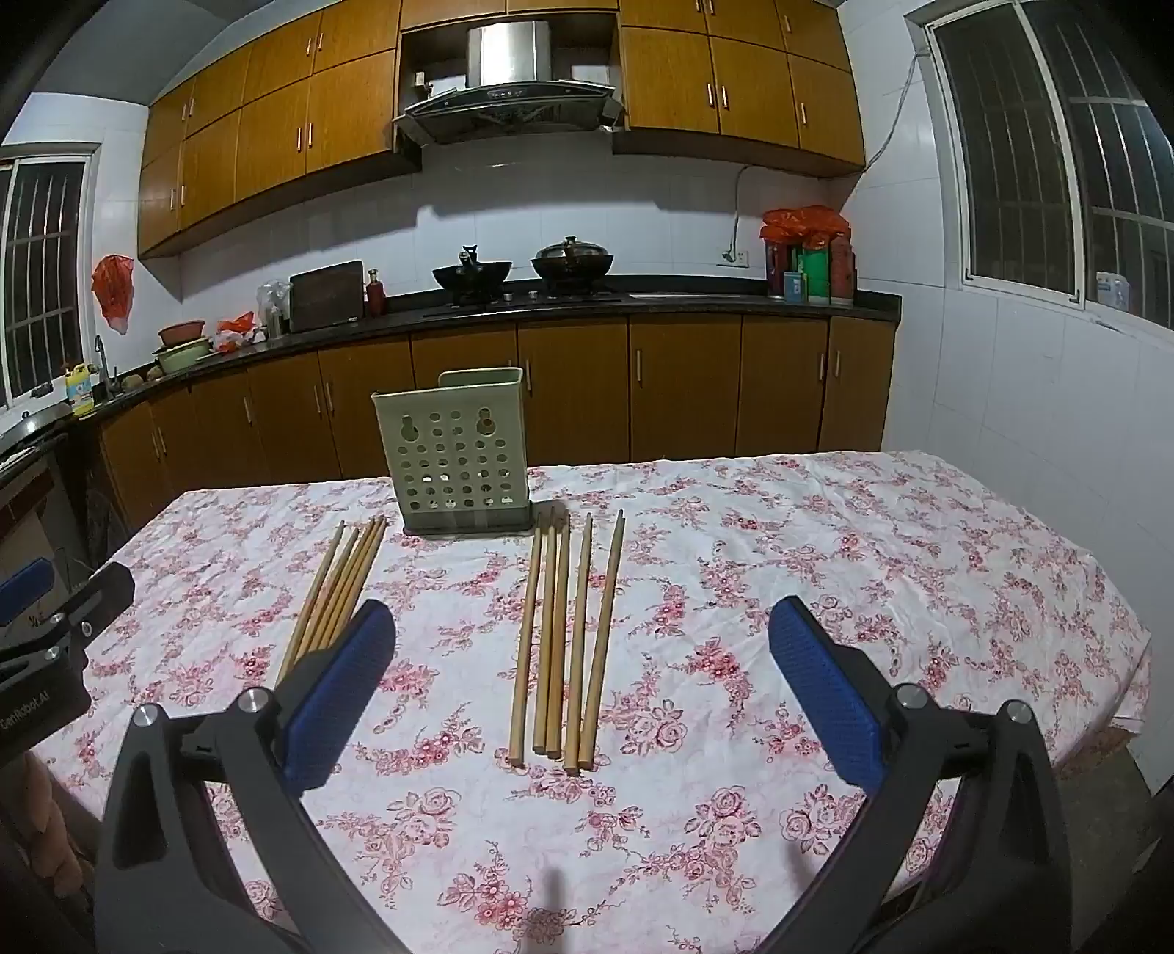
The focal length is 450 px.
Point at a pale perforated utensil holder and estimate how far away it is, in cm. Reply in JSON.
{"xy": [454, 442], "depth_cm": 38.7}
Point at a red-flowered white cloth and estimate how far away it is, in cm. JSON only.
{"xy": [715, 803], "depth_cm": 17.7}
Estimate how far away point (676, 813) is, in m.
0.174
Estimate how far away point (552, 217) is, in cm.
179.6
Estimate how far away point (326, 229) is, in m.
1.705
